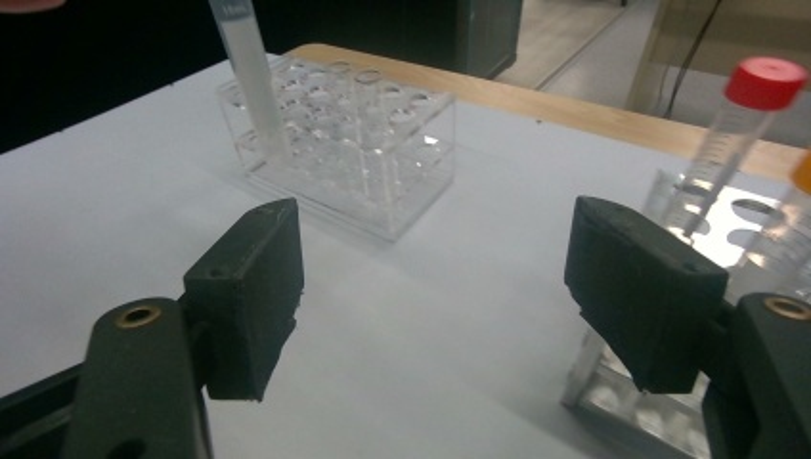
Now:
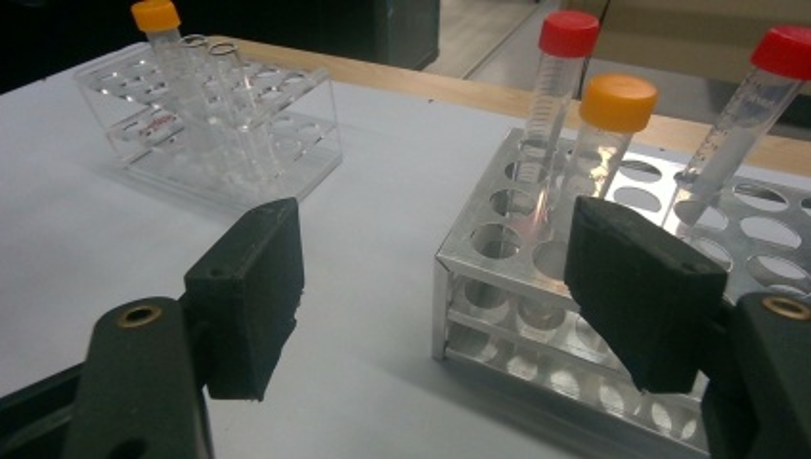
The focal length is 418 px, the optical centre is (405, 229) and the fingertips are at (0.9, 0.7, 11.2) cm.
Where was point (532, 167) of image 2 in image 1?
[685, 216]
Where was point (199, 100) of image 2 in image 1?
[332, 120]
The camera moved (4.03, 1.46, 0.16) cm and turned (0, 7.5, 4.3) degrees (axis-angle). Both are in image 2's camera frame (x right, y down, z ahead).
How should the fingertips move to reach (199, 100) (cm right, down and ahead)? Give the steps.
In image 1: (332, 120)
Lens distortion: small
Without the rotation = (332, 120) rotated by (0, -7.5, -4.3) degrees = (266, 124)
Parallax in x = 266 - 199 = 67 px
Pixels from centre = 266 - 405 = -139 px
Depth = (focal length * move right - pixels from centre * move ahead) / parallax = (418 * 4.03 - (-139) * 0.16) / 67 = (1684.54 - (-22.24)) / 67 = 1706.78 / 67 = 25.5 cm
Right of the camera = (x - centre x) * depth / focal length = (199 - 405) * 25.5 / 418 = -12.6 cm
Down from the camera = (y - centre y) * depth / focal length = (100 - 229) * 25.5 / 418 = -7.9 cm
Offset = (right, down, depth) - fingertips = (-12.6, -7.9, 25.5) - (0.9, 0.7, 11.2) = (-13.5, -8.6, 14.3) cm
Would the fingertips close on that exact spot? no
